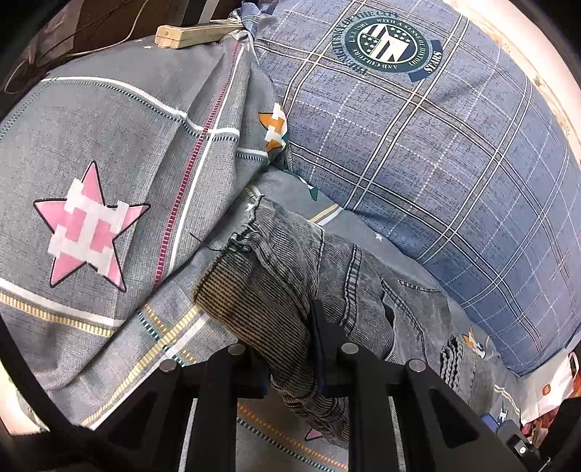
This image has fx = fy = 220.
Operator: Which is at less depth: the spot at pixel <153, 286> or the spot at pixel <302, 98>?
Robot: That would be the spot at pixel <153, 286>.
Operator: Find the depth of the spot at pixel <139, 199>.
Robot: Around 0.165 m.
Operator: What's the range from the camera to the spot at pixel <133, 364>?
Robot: It's roughly 0.138 m from the lens.
